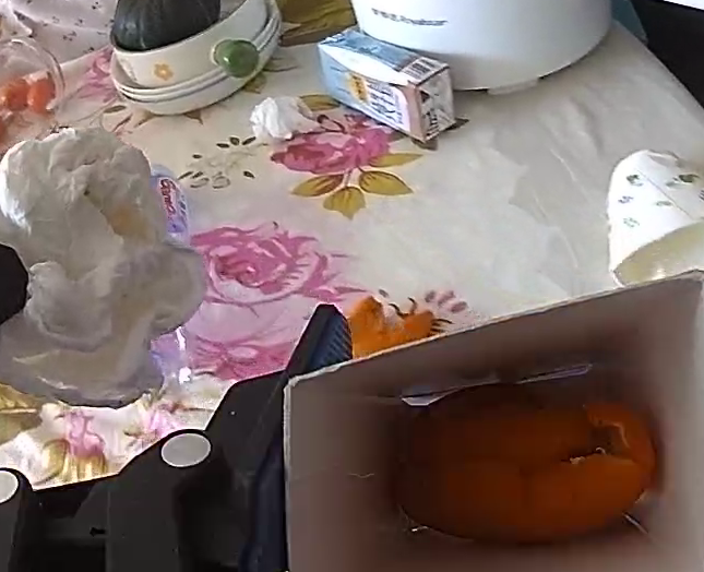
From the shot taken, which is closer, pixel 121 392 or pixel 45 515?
pixel 45 515

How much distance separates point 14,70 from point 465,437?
0.69m

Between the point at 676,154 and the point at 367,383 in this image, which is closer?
the point at 367,383

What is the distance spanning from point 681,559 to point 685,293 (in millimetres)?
35

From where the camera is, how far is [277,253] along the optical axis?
449 mm

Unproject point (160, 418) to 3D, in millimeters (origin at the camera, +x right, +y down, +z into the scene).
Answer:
(-117, 82, 393)

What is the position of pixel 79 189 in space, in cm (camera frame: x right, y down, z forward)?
(-6.7, -2.0, 15.3)

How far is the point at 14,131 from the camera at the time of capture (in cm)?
67.6

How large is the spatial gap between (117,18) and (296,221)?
10.89 inches

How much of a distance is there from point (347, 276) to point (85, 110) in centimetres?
40.2

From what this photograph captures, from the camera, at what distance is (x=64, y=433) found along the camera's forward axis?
1.327 ft

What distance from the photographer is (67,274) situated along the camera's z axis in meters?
0.15

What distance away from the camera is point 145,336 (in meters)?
0.16

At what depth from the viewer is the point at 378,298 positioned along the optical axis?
401 mm

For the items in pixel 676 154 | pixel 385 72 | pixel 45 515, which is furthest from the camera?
pixel 385 72

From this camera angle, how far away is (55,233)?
151mm

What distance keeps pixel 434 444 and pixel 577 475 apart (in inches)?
0.81

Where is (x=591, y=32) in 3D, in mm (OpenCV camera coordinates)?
(180, -193, 464)

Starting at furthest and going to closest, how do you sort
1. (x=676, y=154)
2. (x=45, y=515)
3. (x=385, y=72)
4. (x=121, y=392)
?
(x=385, y=72)
(x=676, y=154)
(x=121, y=392)
(x=45, y=515)

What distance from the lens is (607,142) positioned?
1.399 feet

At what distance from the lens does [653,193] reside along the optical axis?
0.34 metres
